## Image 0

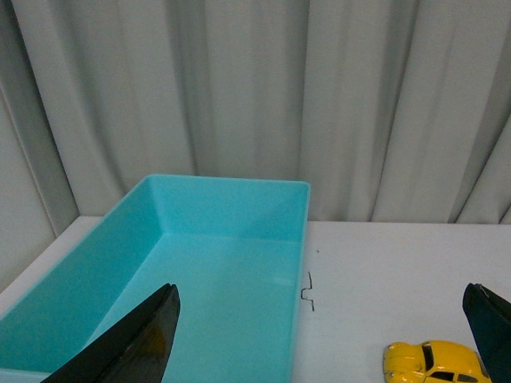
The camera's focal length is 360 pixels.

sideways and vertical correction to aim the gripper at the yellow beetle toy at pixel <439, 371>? Correction is 13.3cm to the right and 21.9cm down.
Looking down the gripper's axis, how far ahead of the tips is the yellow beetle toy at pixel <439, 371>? It's 12.9cm.
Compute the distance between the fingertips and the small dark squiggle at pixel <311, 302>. Estimated at 35.4cm.
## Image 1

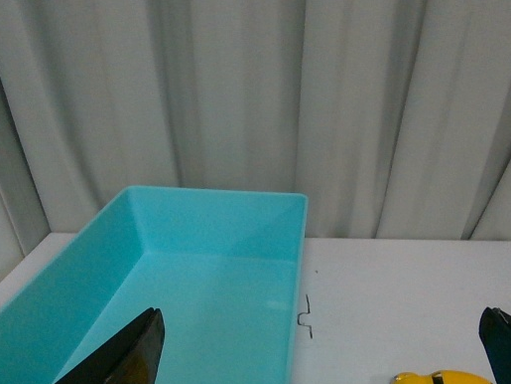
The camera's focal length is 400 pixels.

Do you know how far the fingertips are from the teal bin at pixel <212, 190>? 42.2cm away.
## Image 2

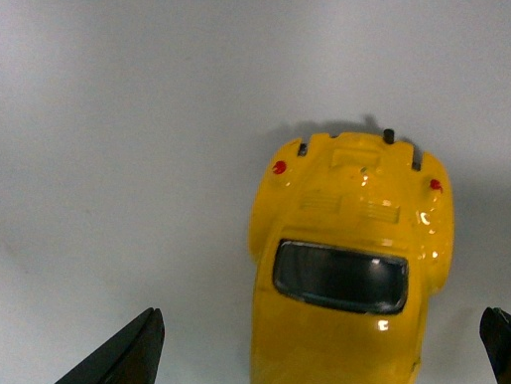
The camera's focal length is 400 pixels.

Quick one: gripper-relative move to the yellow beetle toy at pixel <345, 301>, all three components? Go 0.4cm to the right, 1.9cm up and 1.8cm back.
